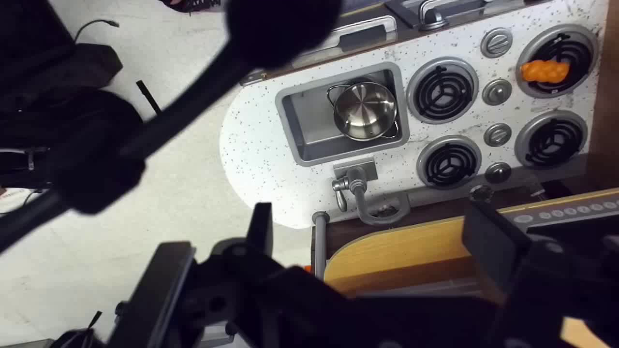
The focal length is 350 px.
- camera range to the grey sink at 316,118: 31.0 inches
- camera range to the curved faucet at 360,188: 29.0 inches
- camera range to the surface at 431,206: 32.9 inches
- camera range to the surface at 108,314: 63.0 inches
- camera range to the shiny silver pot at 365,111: 29.3 inches
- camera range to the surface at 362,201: 27.5 inches
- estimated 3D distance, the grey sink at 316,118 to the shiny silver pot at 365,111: 4.4 inches
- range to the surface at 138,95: 41.9 inches
